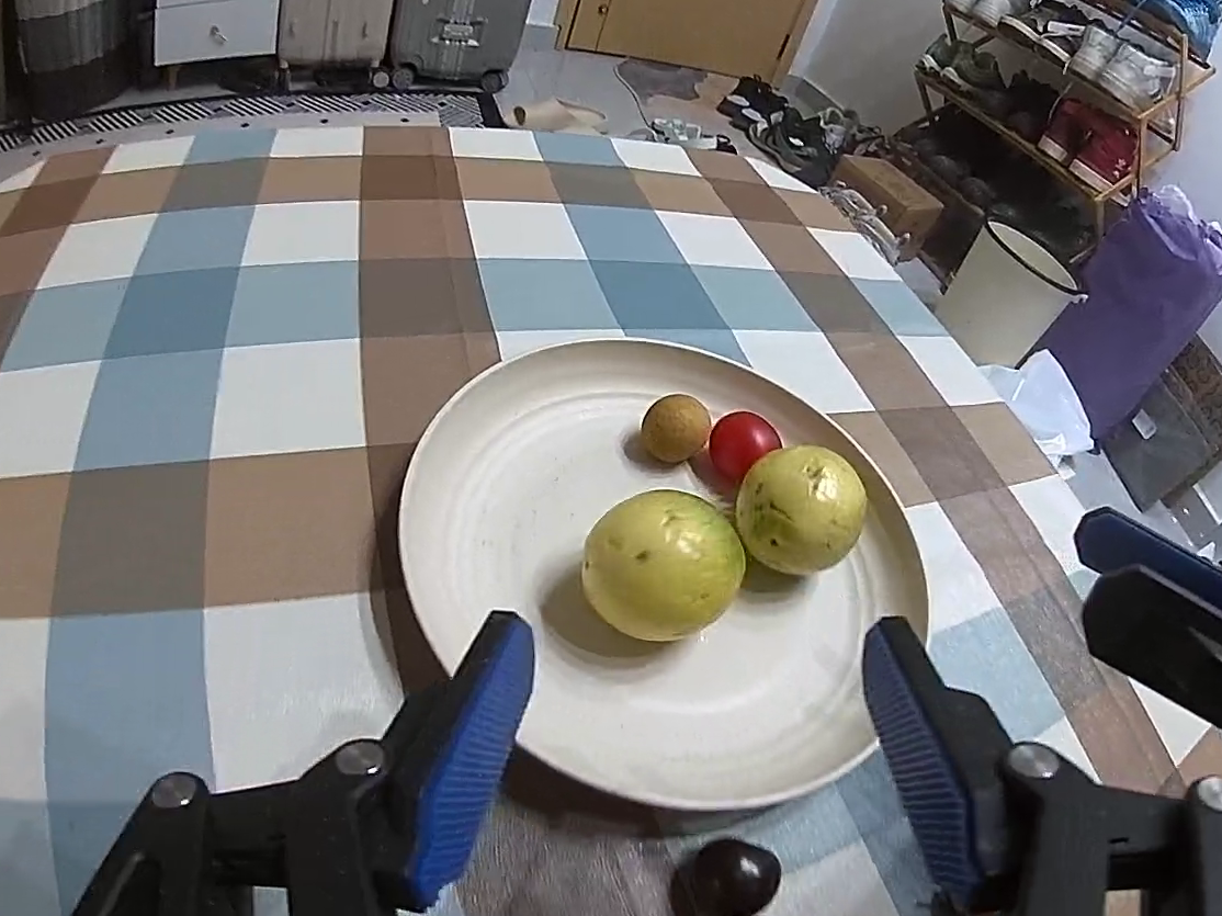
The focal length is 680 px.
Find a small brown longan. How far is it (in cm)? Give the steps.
Location: (676, 428)
Edge pixels: (663, 464), (685, 395)
Apparent size = sqrt((685 - 663)**2 + (464 - 395)**2) = 72 px
Real size ~ 3.2 cm
Distance = focal length * real size / apparent size = 680 * 3.2 / 72 = 30.2 cm
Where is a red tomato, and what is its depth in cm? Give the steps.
Location: (745, 444)
Edge pixels: (712, 464), (766, 420)
Apparent size = sqrt((766 - 712)**2 + (464 - 420)**2) = 70 px
Real size ~ 3.1 cm
Distance = focal length * real size / apparent size = 680 * 3.1 / 70 = 30.1 cm
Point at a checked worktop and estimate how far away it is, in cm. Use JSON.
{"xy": [169, 335], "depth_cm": 25.4}
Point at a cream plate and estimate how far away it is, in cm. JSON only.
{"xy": [498, 532], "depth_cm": 25.1}
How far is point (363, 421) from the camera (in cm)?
26.7
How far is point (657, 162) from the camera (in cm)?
53.5
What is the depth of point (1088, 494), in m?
1.338
